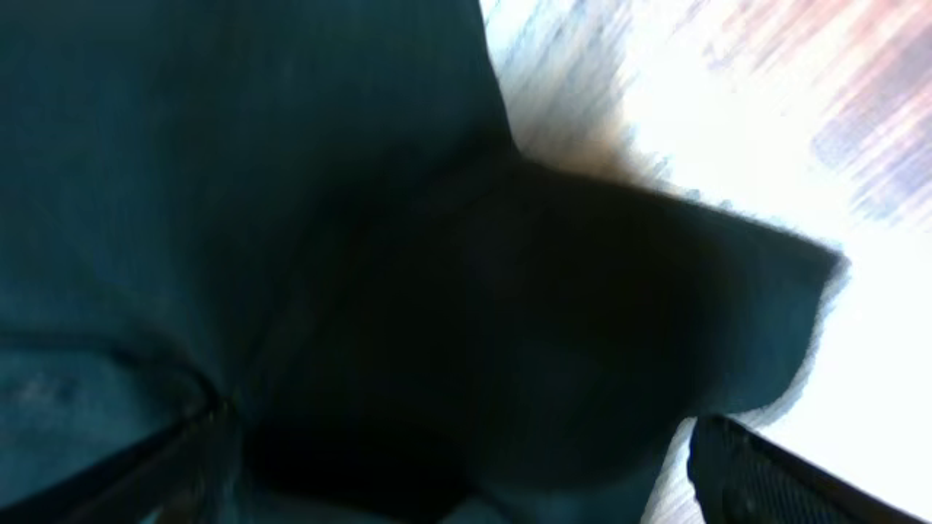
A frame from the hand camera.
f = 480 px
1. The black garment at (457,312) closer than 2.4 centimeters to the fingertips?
Nope.
